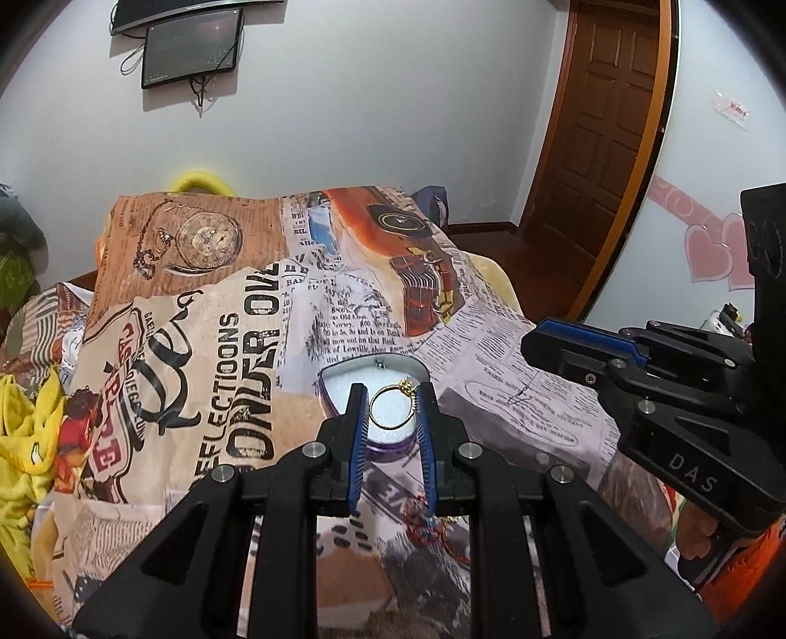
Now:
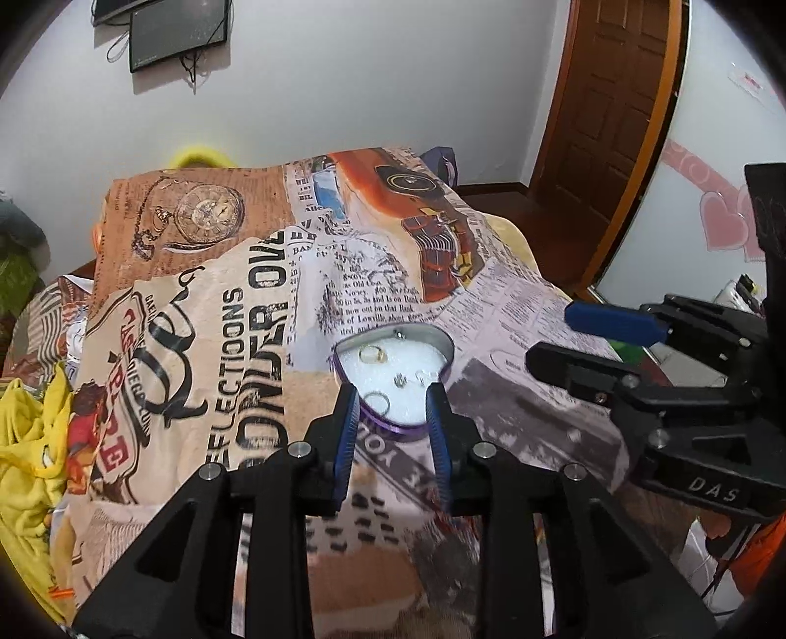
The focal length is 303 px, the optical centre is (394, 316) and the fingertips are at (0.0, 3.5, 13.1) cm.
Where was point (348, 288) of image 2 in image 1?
[335, 320]
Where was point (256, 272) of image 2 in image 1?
[252, 300]
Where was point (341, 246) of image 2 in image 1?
[331, 281]
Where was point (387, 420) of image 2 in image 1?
[368, 439]
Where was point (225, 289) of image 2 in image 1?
[222, 313]
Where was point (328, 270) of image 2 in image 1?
[318, 302]
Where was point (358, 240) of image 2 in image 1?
[347, 276]
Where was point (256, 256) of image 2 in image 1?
[252, 285]
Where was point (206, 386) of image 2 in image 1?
[200, 400]
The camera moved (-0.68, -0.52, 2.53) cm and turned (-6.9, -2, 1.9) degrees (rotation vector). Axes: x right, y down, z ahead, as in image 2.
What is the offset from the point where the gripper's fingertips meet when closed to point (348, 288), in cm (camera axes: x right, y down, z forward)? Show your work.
In image 1: (335, 320)
Lens distortion: small
With the camera's turn undone = (335, 320) rotated by (6.9, 2, -1.9) degrees = (345, 285)
Disparity in x = 345 - 348 = -3 px, too small to triangulate
Estimated depth ≈ 31.1 cm
Right of the camera = (x - centre x) · depth / focal length = (348 - 394) · 31.1 / 303 = -4.7 cm
Down from the camera = (y - centre y) · depth / focal length = (288 - 316) · 31.1 / 303 = -2.9 cm
Offset = (right, down, depth) - fingertips = (-4.7, -2.9, 31.1) - (0.0, 3.5, 13.1) = (-4.7, -6.4, 18.0) cm
Is that point where the fingertips would close? no
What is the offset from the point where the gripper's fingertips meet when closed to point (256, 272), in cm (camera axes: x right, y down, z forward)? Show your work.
In image 1: (252, 300)
Lens distortion: small
With the camera's turn undone = (252, 300) rotated by (6.9, 2, -1.9) degrees = (262, 268)
Disparity in x = 262 - 256 = 6 px, too small to triangulate
Estimated depth ≈ 29.2 cm
Right of the camera ≈ -14.4 cm
Down from the camera ≈ -4.6 cm
Offset = (right, down, depth) - fingertips = (-14.4, -4.6, 29.2) - (0.0, 3.5, 13.1) = (-14.4, -8.1, 16.1) cm
Is that point where the fingertips would close? no
